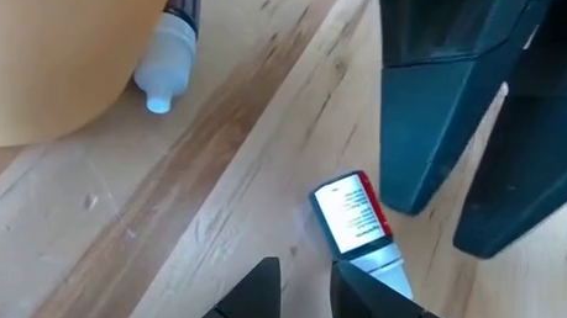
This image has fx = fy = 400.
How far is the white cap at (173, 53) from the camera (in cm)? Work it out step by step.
True size ≈ 2.6 cm
Edges: (147, 106), (188, 24)
Apparent size = √((188 − 147)² + (106 − 24)²) = 92 px
Depth = focal length × true size ÷ apparent size = 400 × 2.6 ÷ 92 = 11.3 cm
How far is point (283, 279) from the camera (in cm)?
11.5
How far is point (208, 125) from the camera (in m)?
0.122
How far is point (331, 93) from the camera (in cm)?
14.9
